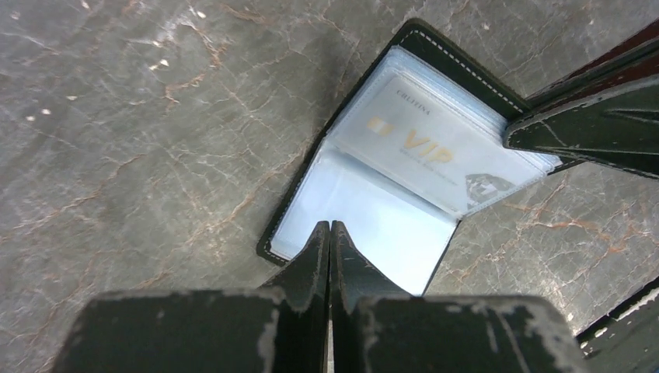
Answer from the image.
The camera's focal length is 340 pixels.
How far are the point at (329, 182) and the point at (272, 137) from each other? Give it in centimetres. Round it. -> Roughly 4 cm.
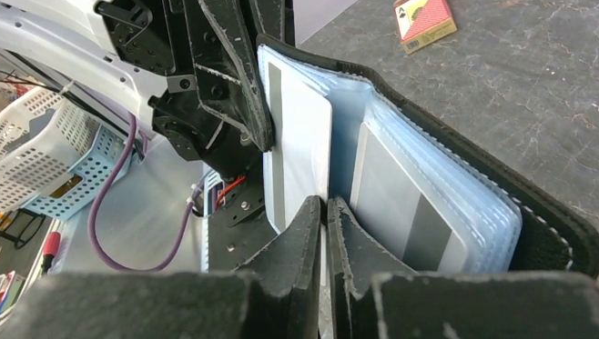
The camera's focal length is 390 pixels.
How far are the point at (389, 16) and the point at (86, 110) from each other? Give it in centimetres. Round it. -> Roughly 60 cm.
